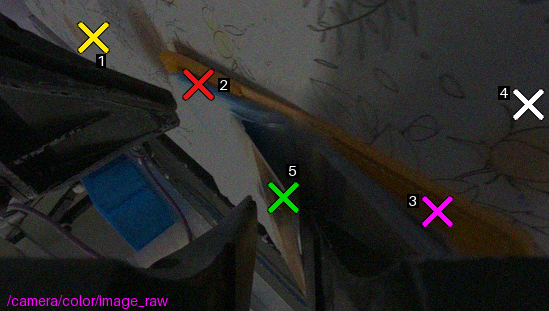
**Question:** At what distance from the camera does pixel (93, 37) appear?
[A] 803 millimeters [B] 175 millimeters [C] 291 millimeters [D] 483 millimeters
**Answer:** [C]

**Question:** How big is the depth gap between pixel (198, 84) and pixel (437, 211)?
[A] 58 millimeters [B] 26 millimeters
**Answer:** [A]

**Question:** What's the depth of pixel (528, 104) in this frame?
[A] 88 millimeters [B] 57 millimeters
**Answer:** [B]

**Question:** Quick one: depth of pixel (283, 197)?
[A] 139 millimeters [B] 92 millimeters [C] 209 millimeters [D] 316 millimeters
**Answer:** [A]

